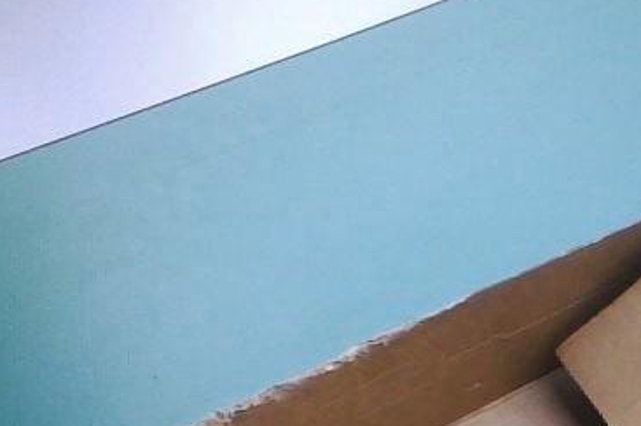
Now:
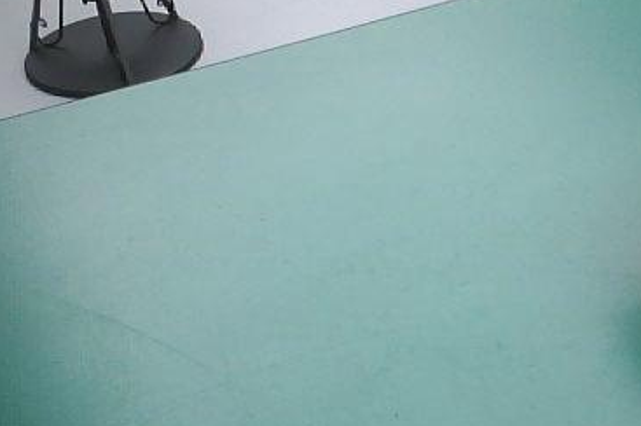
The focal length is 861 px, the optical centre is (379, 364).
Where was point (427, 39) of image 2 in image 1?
[394, 85]
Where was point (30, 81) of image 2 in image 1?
out of view
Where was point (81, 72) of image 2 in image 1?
out of view
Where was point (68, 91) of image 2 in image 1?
out of view
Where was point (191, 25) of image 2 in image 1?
out of view
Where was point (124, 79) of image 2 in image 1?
out of view
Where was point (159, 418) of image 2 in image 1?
out of view
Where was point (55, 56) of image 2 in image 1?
out of view
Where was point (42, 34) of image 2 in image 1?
out of view
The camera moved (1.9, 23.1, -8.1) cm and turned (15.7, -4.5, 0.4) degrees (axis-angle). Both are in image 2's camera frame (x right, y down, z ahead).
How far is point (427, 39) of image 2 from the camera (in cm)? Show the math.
Match in image 1: (394, 85)
Lens distortion: small
Without the rotation = (394, 85) rotated by (-15.7, 4.5, -0.4) degrees = (459, 329)
Parallax in y = 329 - 39 = 290 px
Pixels from centre = 329 - 364 = -35 px
Depth = (focal length * move down - pixels from centre * move ahead) / parallax = (861 * 23.1 - (-35) * (-8.1)) / 290 = (19889.1 - 283.5) / 290 = 19605.6 / 290 = 67.6 cm
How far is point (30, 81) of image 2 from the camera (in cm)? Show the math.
Match in image 1: out of view, so can't triangulate
Estimated depth ~ 242.4 cm
